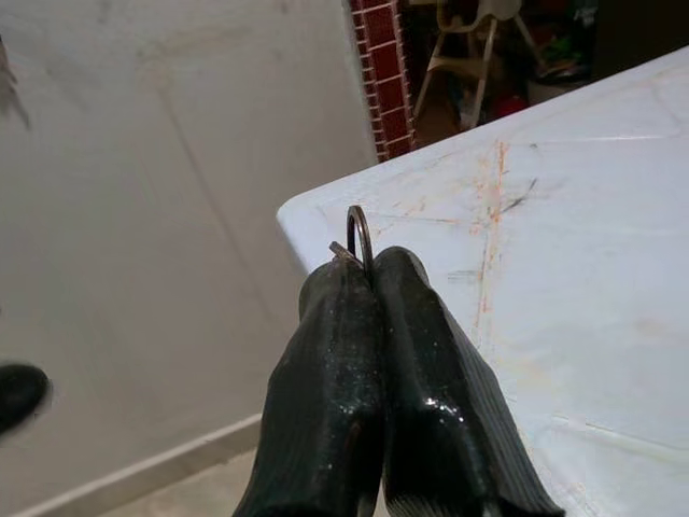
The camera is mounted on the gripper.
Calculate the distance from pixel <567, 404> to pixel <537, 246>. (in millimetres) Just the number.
104
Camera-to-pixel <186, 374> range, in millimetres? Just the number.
879
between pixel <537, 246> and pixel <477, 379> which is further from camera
pixel <537, 246>
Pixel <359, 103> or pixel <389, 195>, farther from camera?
pixel <359, 103>
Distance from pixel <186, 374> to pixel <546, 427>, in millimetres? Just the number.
830
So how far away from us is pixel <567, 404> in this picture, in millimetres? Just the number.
176
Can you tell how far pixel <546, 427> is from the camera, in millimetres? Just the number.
170
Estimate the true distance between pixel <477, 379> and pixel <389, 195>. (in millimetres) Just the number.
268
